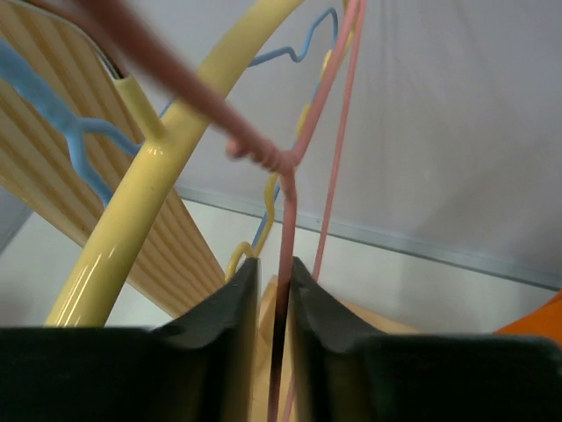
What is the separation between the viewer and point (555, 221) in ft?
1.444

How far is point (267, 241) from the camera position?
0.607 meters

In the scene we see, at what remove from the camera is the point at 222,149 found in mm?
536

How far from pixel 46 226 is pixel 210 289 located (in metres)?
0.589

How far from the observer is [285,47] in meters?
0.341

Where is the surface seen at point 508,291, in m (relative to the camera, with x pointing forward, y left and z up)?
(0.525, -0.352, -0.119)

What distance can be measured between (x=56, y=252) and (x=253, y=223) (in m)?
0.373

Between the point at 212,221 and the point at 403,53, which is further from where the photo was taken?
the point at 212,221

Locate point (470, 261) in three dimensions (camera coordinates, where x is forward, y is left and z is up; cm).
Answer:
(55.6, -30.8, -7.7)

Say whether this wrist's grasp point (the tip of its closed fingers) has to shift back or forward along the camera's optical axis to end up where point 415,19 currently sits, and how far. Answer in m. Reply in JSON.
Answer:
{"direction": "forward", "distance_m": 0.136}

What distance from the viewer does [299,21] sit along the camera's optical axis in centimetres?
32.0

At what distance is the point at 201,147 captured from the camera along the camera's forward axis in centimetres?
55.2

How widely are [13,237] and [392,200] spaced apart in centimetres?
70.7

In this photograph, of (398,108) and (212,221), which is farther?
(212,221)

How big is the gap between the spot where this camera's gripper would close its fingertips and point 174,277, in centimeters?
7.3

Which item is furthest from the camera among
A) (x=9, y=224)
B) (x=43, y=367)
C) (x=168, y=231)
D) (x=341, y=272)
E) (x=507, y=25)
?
(x=9, y=224)

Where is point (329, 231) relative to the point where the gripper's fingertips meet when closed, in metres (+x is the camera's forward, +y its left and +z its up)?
(0.458, -0.089, -0.011)

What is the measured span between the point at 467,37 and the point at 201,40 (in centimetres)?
26.2

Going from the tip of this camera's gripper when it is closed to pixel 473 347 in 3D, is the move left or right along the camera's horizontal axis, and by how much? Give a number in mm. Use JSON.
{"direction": "right", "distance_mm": 22}

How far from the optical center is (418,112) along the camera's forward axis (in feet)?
1.195

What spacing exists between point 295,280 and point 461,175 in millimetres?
388

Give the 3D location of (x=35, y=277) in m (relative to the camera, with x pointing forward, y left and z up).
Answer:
(0.614, 0.443, -0.114)

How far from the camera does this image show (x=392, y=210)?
0.532 meters

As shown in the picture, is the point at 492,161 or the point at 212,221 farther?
the point at 212,221

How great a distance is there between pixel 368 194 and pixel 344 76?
0.690 feet

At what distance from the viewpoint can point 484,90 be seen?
32.1 centimetres

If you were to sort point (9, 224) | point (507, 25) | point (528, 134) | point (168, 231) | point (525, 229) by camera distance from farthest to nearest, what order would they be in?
point (9, 224) > point (525, 229) > point (528, 134) > point (507, 25) > point (168, 231)
